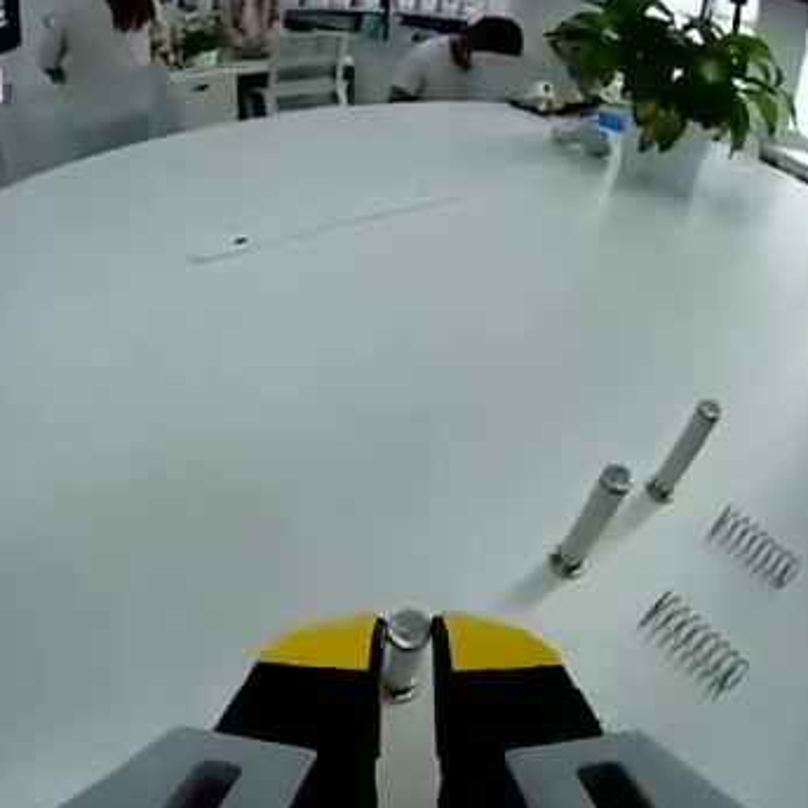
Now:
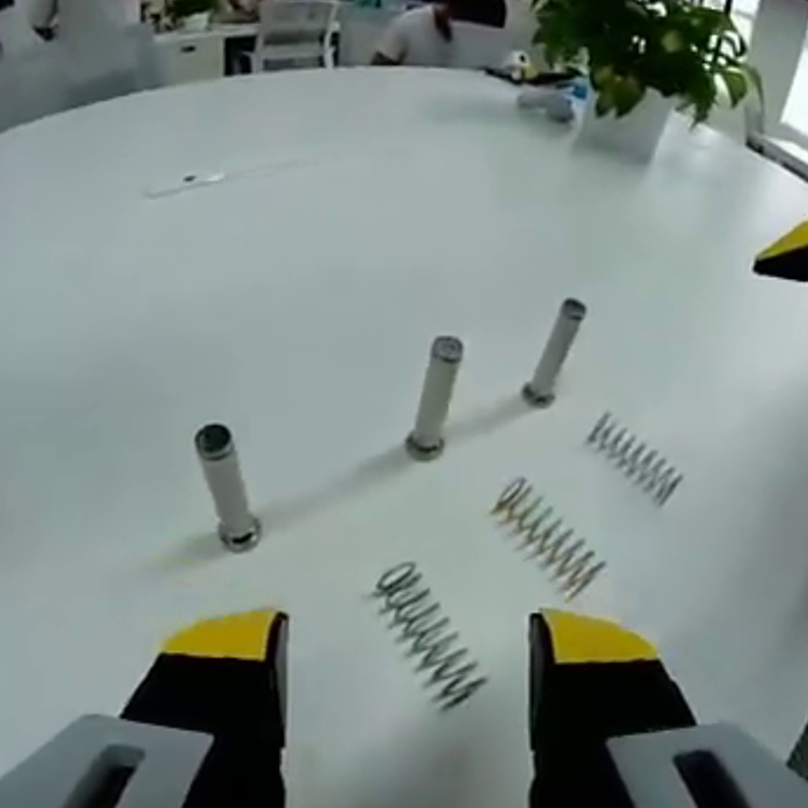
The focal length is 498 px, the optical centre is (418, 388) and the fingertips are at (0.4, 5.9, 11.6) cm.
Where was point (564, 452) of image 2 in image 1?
[692, 551]
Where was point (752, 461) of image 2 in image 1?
out of view
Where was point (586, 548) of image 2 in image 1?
[728, 650]
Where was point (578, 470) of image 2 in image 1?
[708, 569]
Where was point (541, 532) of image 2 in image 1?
[686, 640]
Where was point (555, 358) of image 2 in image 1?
[684, 458]
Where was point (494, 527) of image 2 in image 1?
[643, 642]
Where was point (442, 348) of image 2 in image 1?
[613, 480]
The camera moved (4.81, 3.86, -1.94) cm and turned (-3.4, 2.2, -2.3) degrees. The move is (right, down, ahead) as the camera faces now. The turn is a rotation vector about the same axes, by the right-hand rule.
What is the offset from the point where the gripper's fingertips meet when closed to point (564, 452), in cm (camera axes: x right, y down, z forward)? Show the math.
In image 1: (692, 551)
Lens distortion: too large to triangulate
Depth: about 22.7 cm
Right of the camera: about 6.9 cm
Down from the camera: about 3.0 cm
From the fingertips = (right, down, depth) - fingertips = (6.9, 3.0, 22.7) - (0.4, 5.9, 11.6) = (6.5, -2.9, 11.1) cm
Would closing now pinch that exact spot? no
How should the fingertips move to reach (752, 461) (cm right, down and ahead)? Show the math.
In image 1: out of view, so can't triangulate
Depth: about 23.8 cm
Right of the camera: about 19.3 cm
Down from the camera: about 4.2 cm
From the fingertips = (right, down, depth) - fingertips = (19.3, 4.2, 23.8) - (0.4, 5.9, 11.6) = (18.9, -1.7, 12.2) cm
Would closing now pinch that exact spot? no
